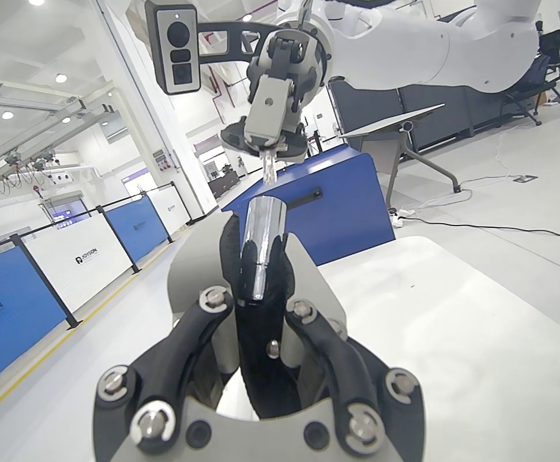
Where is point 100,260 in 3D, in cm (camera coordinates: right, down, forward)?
(-252.3, 41.7, 365.3)

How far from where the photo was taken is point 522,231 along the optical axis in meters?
1.549

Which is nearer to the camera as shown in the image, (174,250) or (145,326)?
(145,326)

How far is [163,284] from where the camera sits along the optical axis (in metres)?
3.088

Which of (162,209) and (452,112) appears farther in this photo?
(162,209)

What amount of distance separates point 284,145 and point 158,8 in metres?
0.145

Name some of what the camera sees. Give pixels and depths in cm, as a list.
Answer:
- lock (263, 246): 12.2 cm
- key (269, 173): 17.6 cm

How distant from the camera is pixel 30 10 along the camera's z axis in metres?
3.670

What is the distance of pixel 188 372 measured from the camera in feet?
0.228

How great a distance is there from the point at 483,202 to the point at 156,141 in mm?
6045

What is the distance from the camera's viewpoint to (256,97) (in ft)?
0.579

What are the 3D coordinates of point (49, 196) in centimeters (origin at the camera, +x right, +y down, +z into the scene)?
(-507.9, -76.6, 563.1)

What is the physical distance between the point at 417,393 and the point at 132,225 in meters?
5.168

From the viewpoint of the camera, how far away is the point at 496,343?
12.60 inches

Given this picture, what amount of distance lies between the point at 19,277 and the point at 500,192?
441.1 cm

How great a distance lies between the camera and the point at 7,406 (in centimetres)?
174.1

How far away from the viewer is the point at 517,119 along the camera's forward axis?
3865mm

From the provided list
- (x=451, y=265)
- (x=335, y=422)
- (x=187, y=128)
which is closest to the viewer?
(x=335, y=422)
